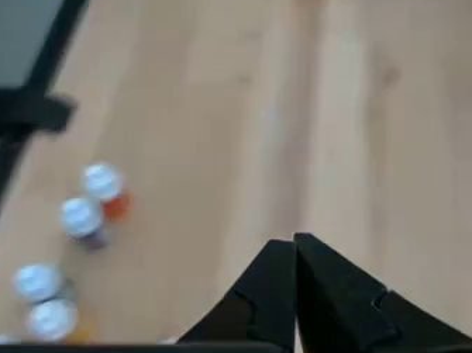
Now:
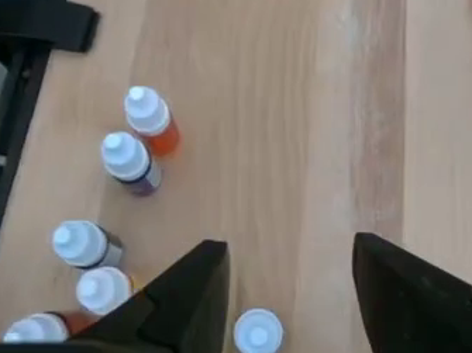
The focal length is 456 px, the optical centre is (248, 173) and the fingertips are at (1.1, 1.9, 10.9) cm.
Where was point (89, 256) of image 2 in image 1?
[45, 292]
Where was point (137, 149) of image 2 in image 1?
[92, 212]
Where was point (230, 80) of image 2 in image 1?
[173, 160]
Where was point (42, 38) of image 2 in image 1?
[27, 121]
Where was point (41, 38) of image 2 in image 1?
[26, 121]
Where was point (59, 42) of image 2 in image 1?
[41, 124]
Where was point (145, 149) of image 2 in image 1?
[100, 212]
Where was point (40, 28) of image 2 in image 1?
[25, 113]
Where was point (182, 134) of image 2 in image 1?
[131, 201]
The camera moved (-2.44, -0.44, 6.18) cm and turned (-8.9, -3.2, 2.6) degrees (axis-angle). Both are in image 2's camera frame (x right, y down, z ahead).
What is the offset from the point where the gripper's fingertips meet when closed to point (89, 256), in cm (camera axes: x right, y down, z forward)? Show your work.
Match in image 1: (45, 292)
Lens distortion: small
Without the rotation = (45, 292) rotated by (8.9, 3.2, -2.6) degrees = (84, 225)
Shift in y = 225 - 256 = -31 px
Pixels from centre = 225 - 173 = 52 px
Depth = (focal length * move down - pixels from centre * move ahead) / shift = (456 * (-0.44) - 52 * 6.18) / (-31) = (-200.64 - 321.36) / (-31) = -522 / (-31) = 16.8 cm
Right of the camera = (x - centre x) * depth / focal length = (89 - 248) * 16.8 / 456 = -5.9 cm
Down from the camera = (y - centre y) * depth / focal length = (256 - 173) * 16.8 / 456 = 3.1 cm
Offset = (right, down, depth) - fingertips = (-5.9, 3.1, 16.8) - (1.1, 1.9, 10.9) = (-7.0, 1.2, 5.9) cm
If I closed now, would that point be between the fingertips? no
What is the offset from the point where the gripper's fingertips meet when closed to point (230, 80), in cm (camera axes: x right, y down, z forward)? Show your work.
Match in image 1: (173, 160)
Lens distortion: small
Without the rotation = (173, 160) rotated by (8.9, 3.2, -2.6) degrees = (196, 91)
Shift in x = 196 - 230 = -34 px
Pixels from centre = 196 - 248 = -52 px
Depth = (focal length * move right - pixels from centre * move ahead) / shift = (456 * (-2.44) - (-52) * 6.18) / (-34) = (-1112.64 - (-321.36)) / (-34) = -791.28 / (-34) = 23.3 cm
Right of the camera = (x - centre x) * depth / focal length = (230 - 248) * 23.3 / 456 = -0.9 cm
Down from the camera = (y - centre y) * depth / focal length = (80 - 173) * 23.3 / 456 = -4.8 cm
Offset = (right, down, depth) - fingertips = (-0.9, -4.8, 23.3) - (1.1, 1.9, 10.9) = (-2.0, -6.7, 12.4) cm
If I closed now, would that point be between the fingertips? no
